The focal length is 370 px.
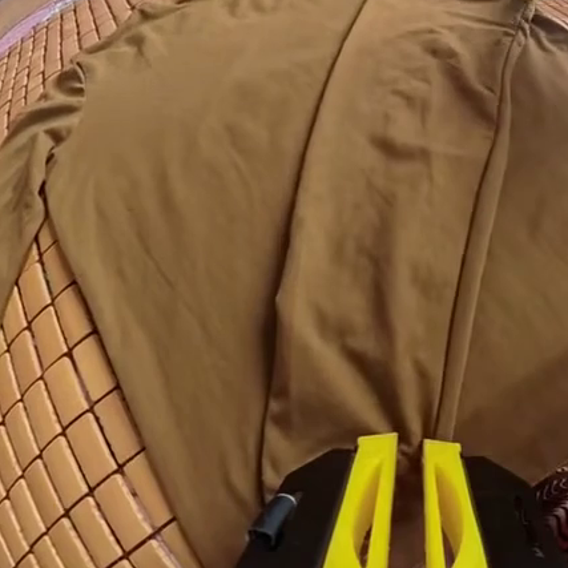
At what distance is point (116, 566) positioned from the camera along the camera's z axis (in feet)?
0.634

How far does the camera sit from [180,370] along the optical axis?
0.769ft

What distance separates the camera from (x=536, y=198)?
23.9 cm

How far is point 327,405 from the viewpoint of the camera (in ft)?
0.668

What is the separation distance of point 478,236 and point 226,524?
24.2 centimetres

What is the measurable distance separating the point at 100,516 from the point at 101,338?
11.8cm

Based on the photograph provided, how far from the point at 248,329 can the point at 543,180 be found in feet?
0.783

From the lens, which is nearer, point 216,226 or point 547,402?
point 547,402

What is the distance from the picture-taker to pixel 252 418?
0.213 metres

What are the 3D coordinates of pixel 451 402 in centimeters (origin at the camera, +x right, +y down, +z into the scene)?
(9.5, 6.5, 19.3)

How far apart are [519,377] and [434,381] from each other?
5.7cm

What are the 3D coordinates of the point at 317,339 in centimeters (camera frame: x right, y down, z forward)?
(1.9, 3.1, 21.6)

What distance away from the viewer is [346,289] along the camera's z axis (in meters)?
0.227

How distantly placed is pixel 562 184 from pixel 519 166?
0.036 metres

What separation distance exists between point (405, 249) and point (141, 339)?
17.7 cm

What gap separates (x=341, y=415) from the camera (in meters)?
0.201

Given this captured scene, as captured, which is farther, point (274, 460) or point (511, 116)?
point (511, 116)

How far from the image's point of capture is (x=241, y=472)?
0.659 ft

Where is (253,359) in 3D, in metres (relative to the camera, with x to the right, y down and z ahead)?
(-0.019, 0.044, 0.227)

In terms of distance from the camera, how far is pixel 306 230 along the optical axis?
249mm
